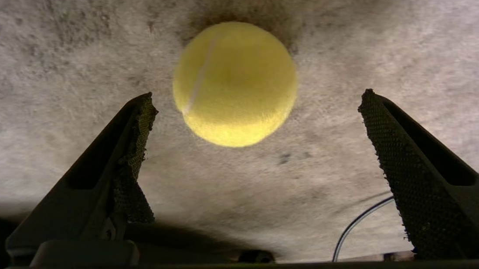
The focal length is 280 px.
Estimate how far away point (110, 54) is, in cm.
17.5
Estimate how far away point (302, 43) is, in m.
0.169
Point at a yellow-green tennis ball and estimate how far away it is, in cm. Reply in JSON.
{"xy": [236, 75], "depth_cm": 12.7}
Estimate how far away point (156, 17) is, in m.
0.154
